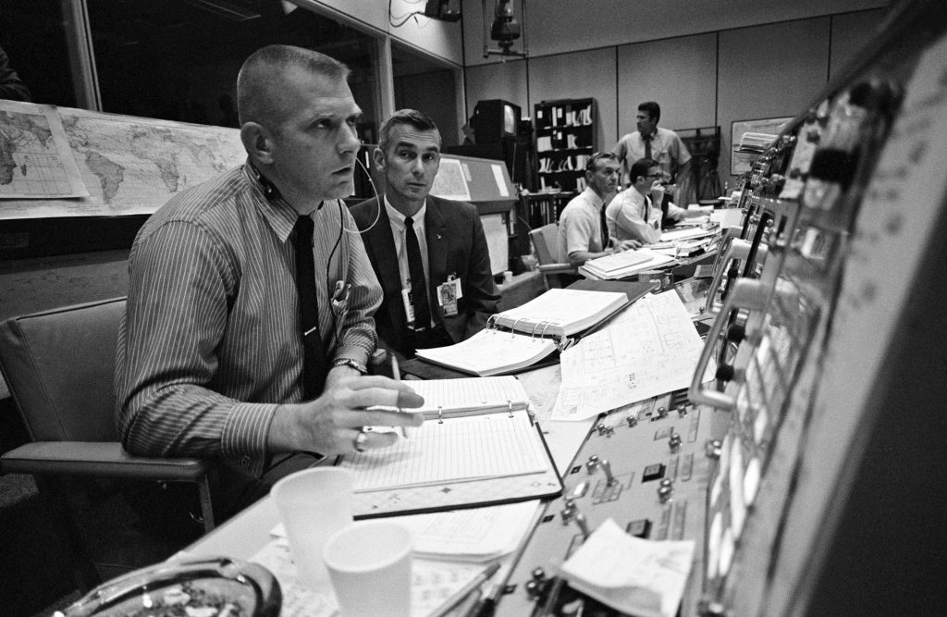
closer one (the man wearing headset at pixel (252, 296), the binder page at pixel (452, 453)): the binder page
width (the man wearing headset at pixel (252, 296)): 41cm
the binder page at pixel (452, 453) real-world length: 25cm
the second styrofoam cup at pixel (313, 515) grasp width: 7cm
the second styrofoam cup at pixel (313, 515) observed depth: 59cm
the second styrofoam cup at pixel (313, 515) distance from the binder page at pixel (452, 453): 26cm
